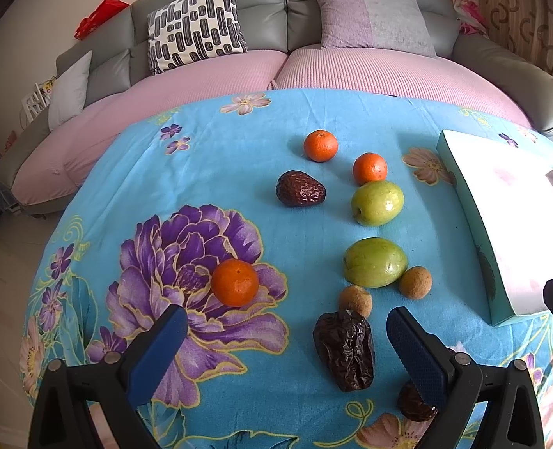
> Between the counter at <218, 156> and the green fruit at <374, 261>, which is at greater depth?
The counter is further.
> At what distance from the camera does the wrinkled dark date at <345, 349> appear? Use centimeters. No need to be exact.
It's 12 cm away.
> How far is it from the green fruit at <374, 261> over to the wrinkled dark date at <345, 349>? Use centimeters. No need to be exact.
Around 6 cm, point to point.
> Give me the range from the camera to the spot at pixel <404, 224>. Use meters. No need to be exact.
Around 0.20 m.
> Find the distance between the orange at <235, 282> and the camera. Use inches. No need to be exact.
Depth: 6 in.
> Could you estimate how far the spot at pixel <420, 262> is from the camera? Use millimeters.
I'd say 170 mm.
